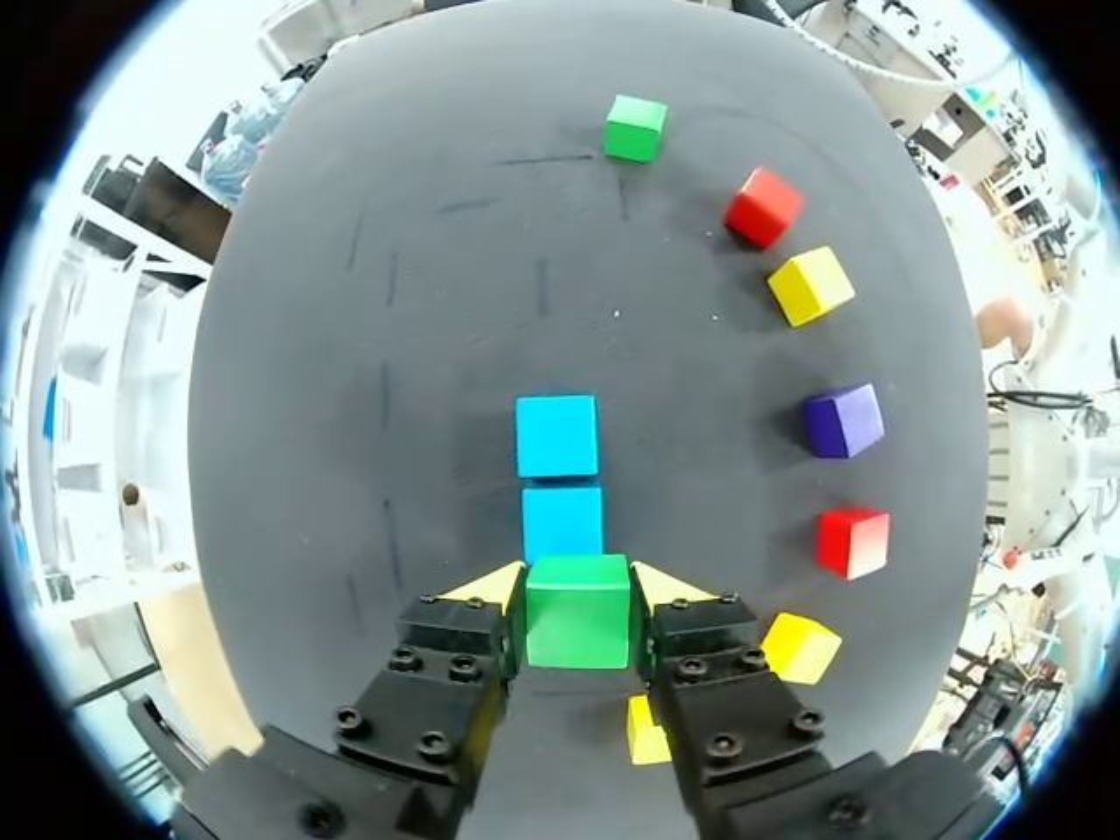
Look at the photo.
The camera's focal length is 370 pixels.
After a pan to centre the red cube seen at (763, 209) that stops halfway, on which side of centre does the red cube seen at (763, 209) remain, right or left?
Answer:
Right
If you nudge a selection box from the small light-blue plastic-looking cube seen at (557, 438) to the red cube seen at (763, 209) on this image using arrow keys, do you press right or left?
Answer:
Right
